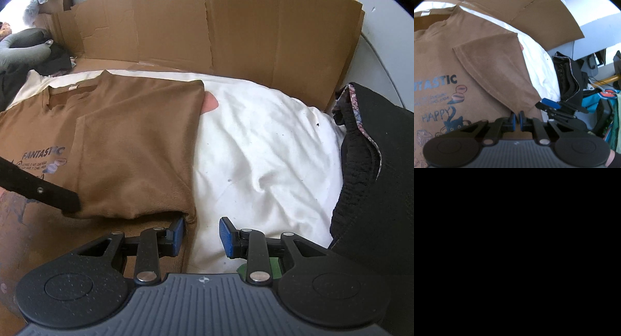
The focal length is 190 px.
camera range to the white sheet located at (x=259, y=144) - 23 cm
dist the brown T-shirt located at (x=135, y=144) to the white sheet located at (x=259, y=144) - 15 cm
the brown T-shirt located at (x=135, y=144) z distance from camera - 22 cm
line length the spot at pixel (x=106, y=46) to the spot at pixel (x=258, y=195) - 59 cm
further back: the spot at pixel (x=264, y=40) or the spot at pixel (x=106, y=46) - The spot at pixel (x=106, y=46)
greater camera distance (the spot at pixel (x=260, y=153), the spot at pixel (x=141, y=100)) - The spot at pixel (x=141, y=100)
closest between the spot at pixel (x=258, y=195) and the spot at pixel (x=236, y=13) - The spot at pixel (x=258, y=195)
